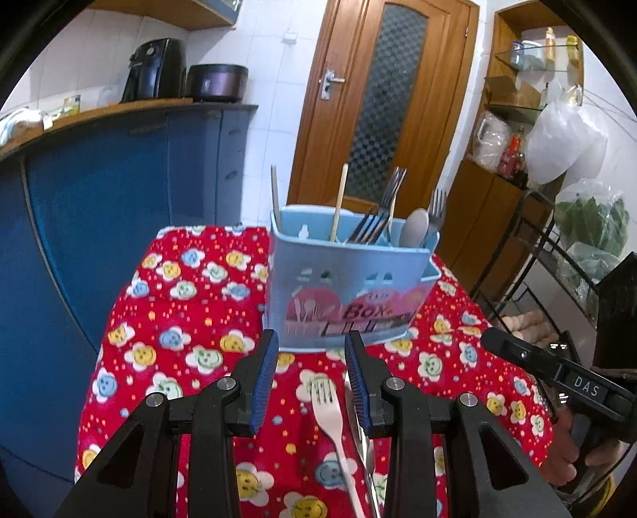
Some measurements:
<question>How far into the scene is the white plastic fork at [332, 422], counting from the camera in cm? Format: JSON</question>
<answer>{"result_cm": 19.4}</answer>
<question>Checking: how far is the blue holder at [350, 287] from my camera right now in cm? Format: JSON</question>
<answer>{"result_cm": 21.8}</answer>
<question>Work out how far point [225, 367] is from the camera's viewpoint. Report lengths in cm. Format: JSON</question>
<answer>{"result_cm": 21.8}</answer>
<question>At what distance from the camera does point [151, 369] appear in cm? Format: JSON</question>
<answer>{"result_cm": 19.5}</answer>
<question>Looking at this photo, would you say point [129, 188] is nearer to the camera than point [343, 92]? Format: JSON</question>
<answer>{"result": true}</answer>
<question>which one closer to camera, point [146, 201] or point [404, 127]? Format: JSON</question>
<answer>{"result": "point [146, 201]"}</answer>
